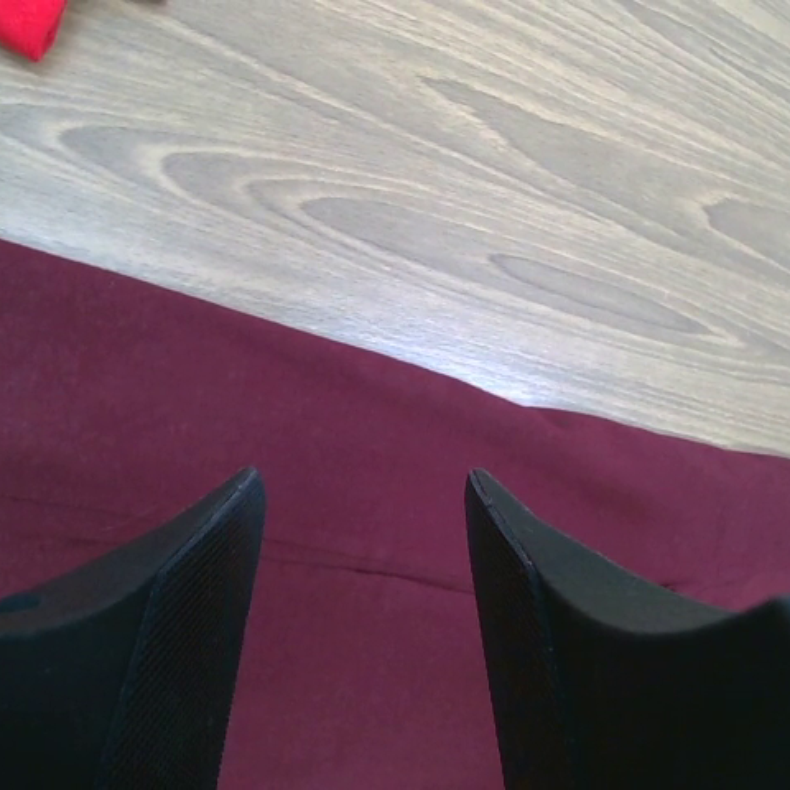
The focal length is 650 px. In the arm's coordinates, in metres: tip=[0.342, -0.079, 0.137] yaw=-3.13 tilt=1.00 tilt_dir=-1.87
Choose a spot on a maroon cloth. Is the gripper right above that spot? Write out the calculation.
Maroon cloth: at (51, 402)
Spot straight below the gripper: (245, 466)
Error right in the picture ≈ -0.069 m
Error up in the picture ≈ 0.024 m
Picture right, in the arm's axes = (cos(yaw), sin(yaw)) = (cos(-3.13), sin(-3.13)) = (-1.000, -0.012)
Picture up, in the arm's axes = (-sin(yaw), cos(yaw)) = (0.012, -1.000)
Move = error right × picture right + error up × picture up = -0.069 × (-1.000, -0.012) + 0.024 × (0.012, -1.000) = (0.069, -0.023) m
New position = tip + move = (0.342, -0.079) + (0.069, -0.023) = (0.411, -0.102) m
Distance to move = √(0.069² + (-0.023)²) = 0.073 m
Lined up (within 0.02 m)? 0.073 ≥ 0.02, so no
